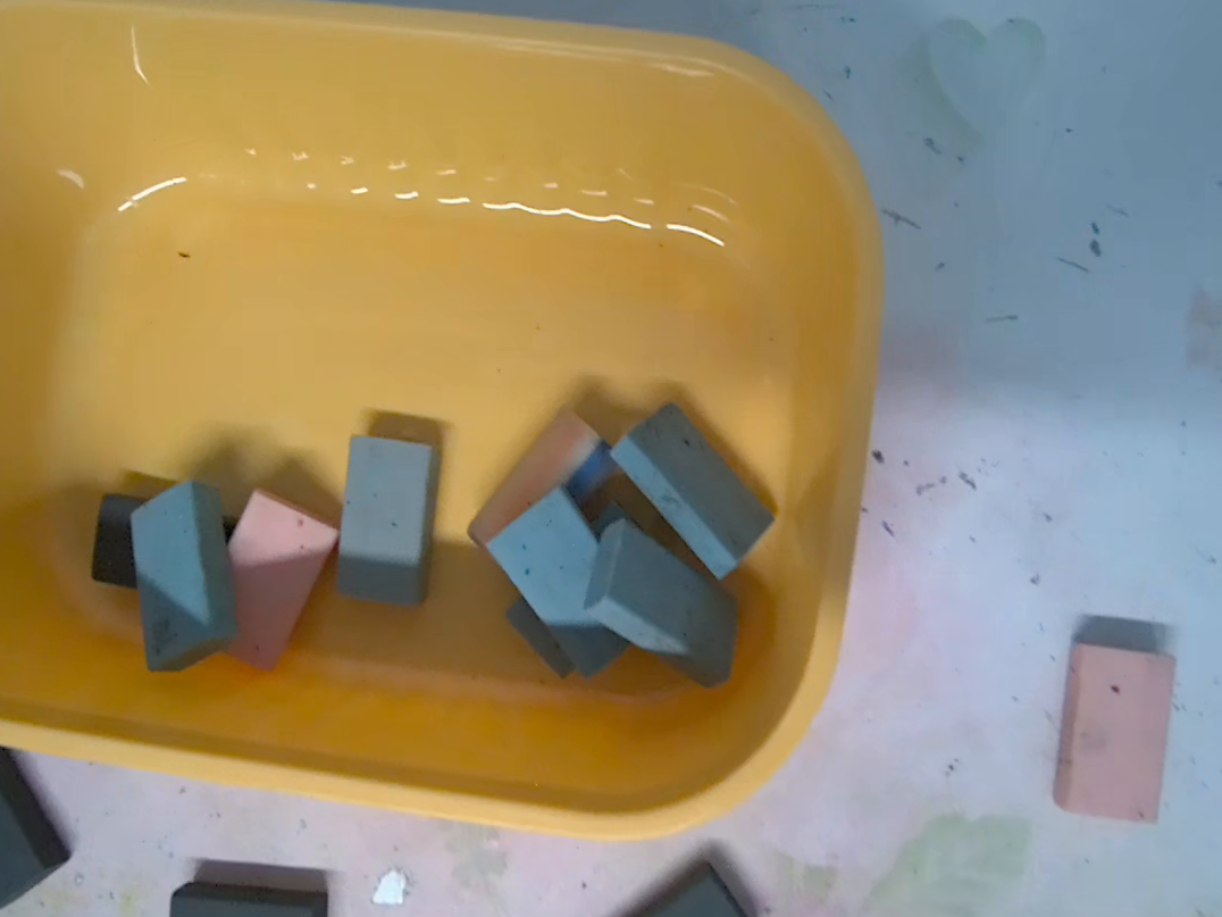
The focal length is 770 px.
If the robot grabbed at the view's centre and missed the blue eraser located at (183,573), which way should the next attempt move, right or left?
Answer: left
For someone facing the lens head-on, which arm, right or left, would have to reach across their body to touch the pink eraser located at (1114,725)?
Answer: right
Is the horizontal gap from the grey eraser located at (387,516) to the right edge bigger than half the image width?
Answer: yes
From the camera's view, to catch the pink eraser located at (1114,725) before it topples sideways into the grey eraser located at (387,516), put the support on its left or right side?
Answer: left
